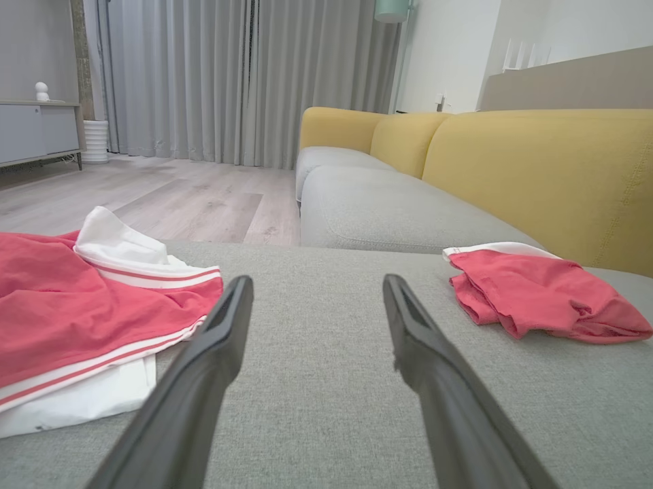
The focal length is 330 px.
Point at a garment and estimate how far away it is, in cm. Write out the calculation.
Location: (528, 291)
Edge pixels: (453, 286), (624, 297)
Size in the image = √((624 - 453)² + (297 - 286)²) = 171 px
Actual size ≈ 16.9 cm
Distance from the camera = focal length × actual size / size in the image = 330 × 16.9 / 171 = 32.6 cm
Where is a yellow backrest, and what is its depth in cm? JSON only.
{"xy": [610, 180], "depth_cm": 69.5}
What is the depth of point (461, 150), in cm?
134.9
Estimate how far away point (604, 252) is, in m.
0.72
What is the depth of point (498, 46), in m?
1.70
